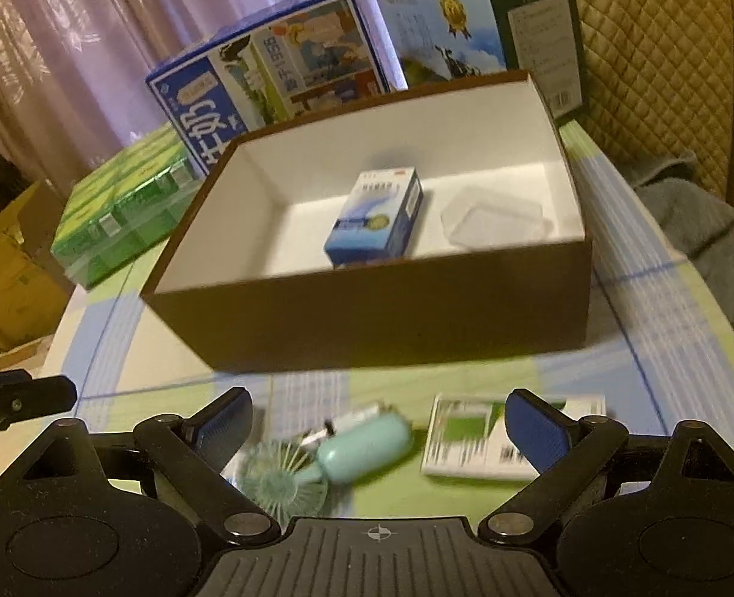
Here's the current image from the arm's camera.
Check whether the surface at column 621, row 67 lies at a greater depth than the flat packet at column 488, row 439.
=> yes
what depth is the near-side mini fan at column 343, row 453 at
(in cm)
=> 29.2
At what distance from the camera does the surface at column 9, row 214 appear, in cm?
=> 103.4
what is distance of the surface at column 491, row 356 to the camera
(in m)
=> 0.330
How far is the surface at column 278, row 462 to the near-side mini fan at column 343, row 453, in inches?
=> 1.7
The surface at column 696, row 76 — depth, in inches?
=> 21.1
